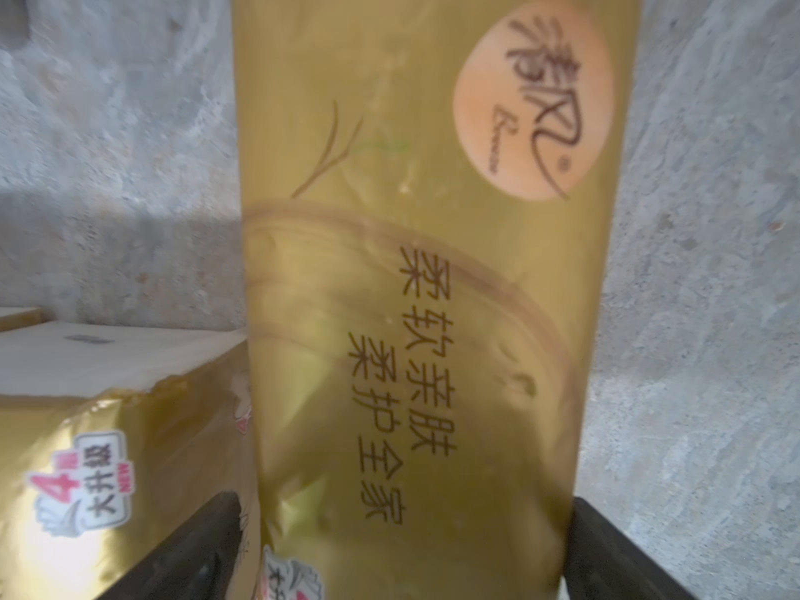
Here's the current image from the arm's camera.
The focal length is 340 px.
to reach the end gold pack at x=432, y=121 the gripper should move how much each direction in its frame
Answer in a sentence.
Seen from the gripper's frame, the fingertips reach the end gold pack at x=432, y=121 by moving 0.6 centimetres right, 9.0 centimetres up and 0.5 centimetres forward.
